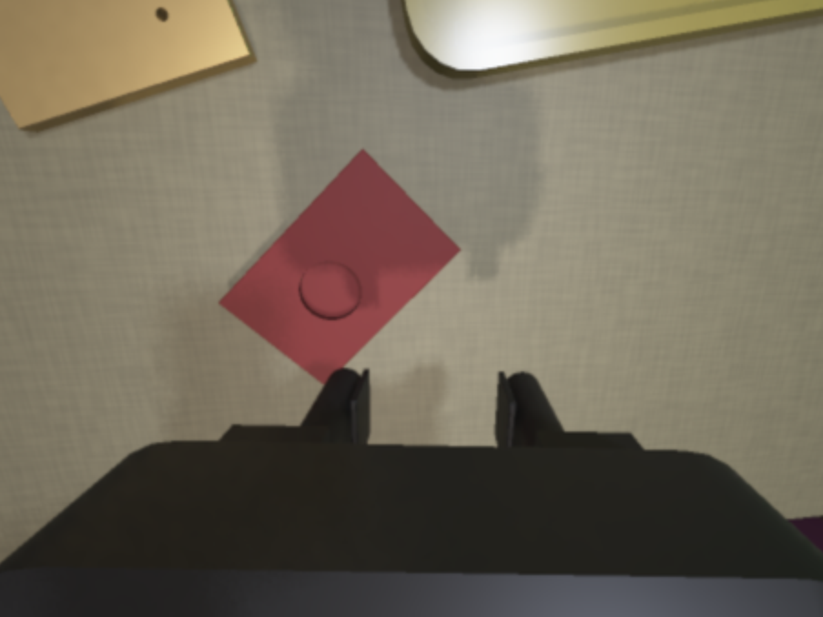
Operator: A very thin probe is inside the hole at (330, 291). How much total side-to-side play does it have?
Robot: 27 mm
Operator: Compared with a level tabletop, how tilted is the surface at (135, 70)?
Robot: 0 deg
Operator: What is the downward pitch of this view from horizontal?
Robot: 72 deg
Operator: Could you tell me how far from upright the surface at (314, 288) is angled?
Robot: 90 deg
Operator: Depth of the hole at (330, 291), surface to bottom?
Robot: 5 mm
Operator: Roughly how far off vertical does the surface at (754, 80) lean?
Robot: 90 deg
